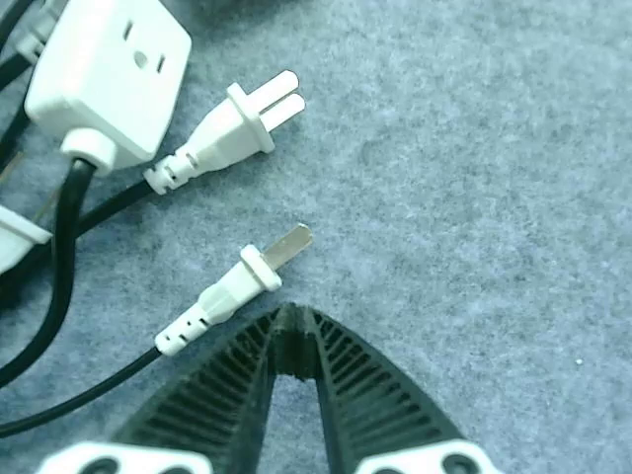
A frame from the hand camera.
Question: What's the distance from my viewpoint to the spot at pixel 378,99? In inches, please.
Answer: around 6 in

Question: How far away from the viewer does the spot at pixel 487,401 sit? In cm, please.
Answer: around 14 cm

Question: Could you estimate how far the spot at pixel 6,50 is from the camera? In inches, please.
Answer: around 5 in

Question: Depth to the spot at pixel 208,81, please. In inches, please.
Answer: around 6 in

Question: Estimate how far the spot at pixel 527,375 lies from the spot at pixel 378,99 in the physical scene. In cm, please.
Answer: around 10 cm

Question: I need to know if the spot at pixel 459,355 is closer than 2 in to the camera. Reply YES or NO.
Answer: NO

